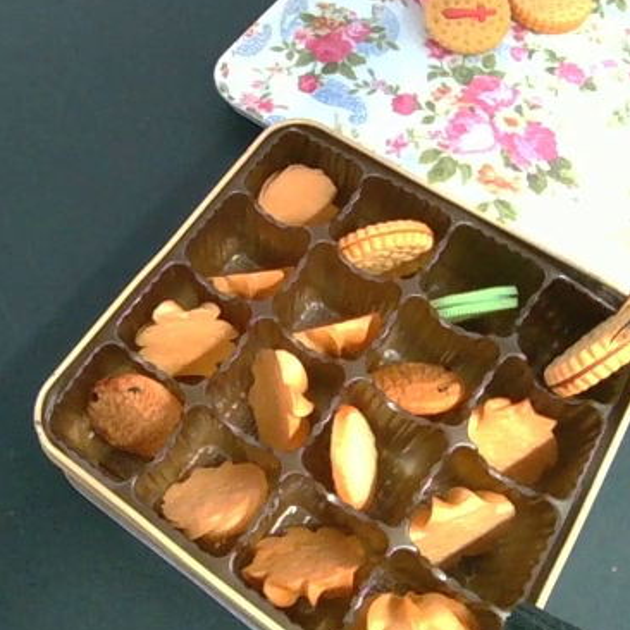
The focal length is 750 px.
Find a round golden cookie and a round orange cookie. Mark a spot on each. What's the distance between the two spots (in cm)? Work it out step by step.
Round golden cookie: at (551, 2), depth ≈ 43.2 cm
Round orange cookie: at (465, 11), depth ≈ 42.7 cm
Offset in the image plane ≈ 5.2 cm
Depth offset = 43.2 - 42.7 = 0.5 cm
Total distance = √(offset in the image plane² + depth offset²) = √(5.2² + 0.5²) = 5.2 cm
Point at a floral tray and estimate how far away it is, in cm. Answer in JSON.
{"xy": [512, 124], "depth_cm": 40.1}
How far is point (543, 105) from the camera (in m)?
0.409
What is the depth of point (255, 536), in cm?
26.6
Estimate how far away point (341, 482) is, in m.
0.272
